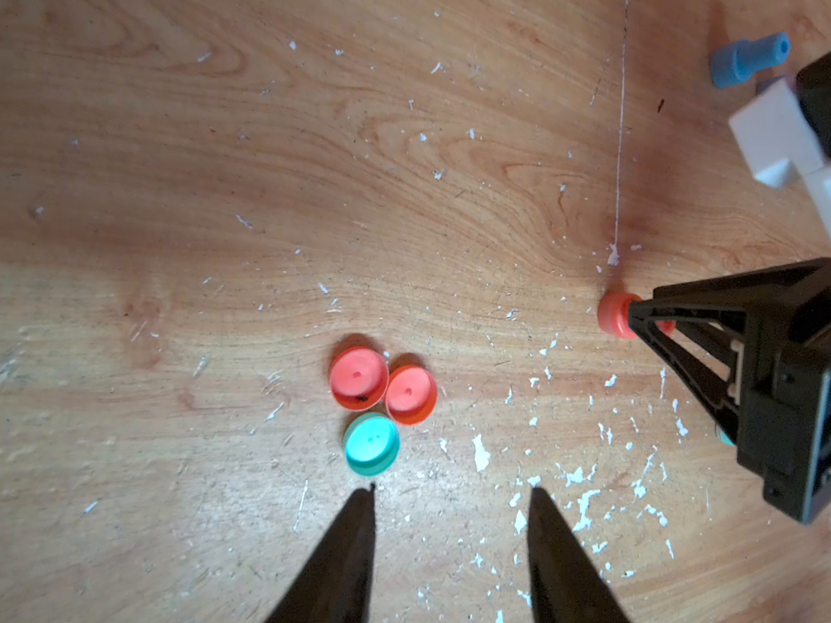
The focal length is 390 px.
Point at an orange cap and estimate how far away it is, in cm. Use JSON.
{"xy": [357, 376], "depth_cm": 18.0}
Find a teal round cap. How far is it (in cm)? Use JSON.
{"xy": [372, 441], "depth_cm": 18.5}
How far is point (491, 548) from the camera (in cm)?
22.5
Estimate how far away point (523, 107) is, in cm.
21.2
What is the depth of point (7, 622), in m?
0.14
